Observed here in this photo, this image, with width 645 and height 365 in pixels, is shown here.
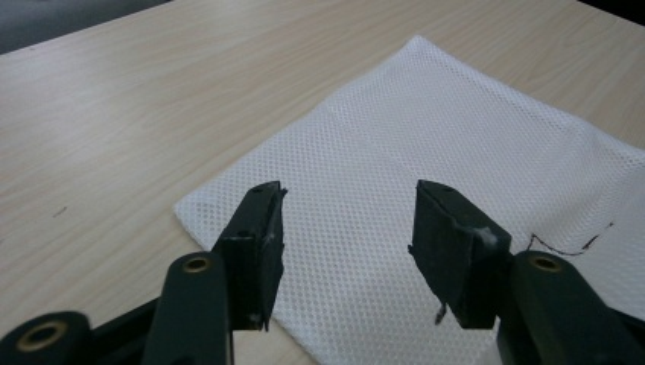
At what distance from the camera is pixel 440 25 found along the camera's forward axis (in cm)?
38.7

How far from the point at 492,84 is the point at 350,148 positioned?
168 mm

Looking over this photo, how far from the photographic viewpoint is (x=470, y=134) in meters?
0.277

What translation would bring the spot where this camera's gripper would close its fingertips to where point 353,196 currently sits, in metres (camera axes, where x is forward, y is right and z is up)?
(0.120, 0.012, -0.003)

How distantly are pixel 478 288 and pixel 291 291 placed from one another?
0.447 ft

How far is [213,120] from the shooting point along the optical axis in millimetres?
269

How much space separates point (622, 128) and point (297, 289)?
0.324m

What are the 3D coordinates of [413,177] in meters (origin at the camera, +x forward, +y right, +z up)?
(0.247, 0.068, 0.004)

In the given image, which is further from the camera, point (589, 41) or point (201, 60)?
point (589, 41)

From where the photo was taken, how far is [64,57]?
306mm

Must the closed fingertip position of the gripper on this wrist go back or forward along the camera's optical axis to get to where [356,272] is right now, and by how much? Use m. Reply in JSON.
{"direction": "forward", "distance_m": 0.088}

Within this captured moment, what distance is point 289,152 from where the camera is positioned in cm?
25.4

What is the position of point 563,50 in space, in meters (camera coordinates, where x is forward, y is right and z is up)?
(0.372, 0.274, 0.150)

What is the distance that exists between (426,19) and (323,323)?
14.45 inches

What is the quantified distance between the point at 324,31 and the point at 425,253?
0.329 m

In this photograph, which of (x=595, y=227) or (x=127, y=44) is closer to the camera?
(x=595, y=227)

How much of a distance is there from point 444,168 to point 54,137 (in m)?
0.298

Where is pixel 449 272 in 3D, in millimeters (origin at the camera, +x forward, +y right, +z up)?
(80, 31, -22)

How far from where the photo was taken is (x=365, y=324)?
183 mm

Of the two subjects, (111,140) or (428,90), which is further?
(428,90)

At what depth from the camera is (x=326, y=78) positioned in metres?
0.312

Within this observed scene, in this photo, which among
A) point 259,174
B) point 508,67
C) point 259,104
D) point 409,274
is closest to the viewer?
point 409,274

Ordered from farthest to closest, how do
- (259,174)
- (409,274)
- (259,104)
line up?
(259,104)
(259,174)
(409,274)

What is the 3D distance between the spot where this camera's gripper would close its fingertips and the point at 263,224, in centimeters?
4.3

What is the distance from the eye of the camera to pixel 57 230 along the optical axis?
205 millimetres

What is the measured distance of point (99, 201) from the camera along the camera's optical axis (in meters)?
0.219

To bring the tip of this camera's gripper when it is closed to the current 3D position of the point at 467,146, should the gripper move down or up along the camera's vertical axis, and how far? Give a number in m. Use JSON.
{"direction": "up", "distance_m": 0.037}
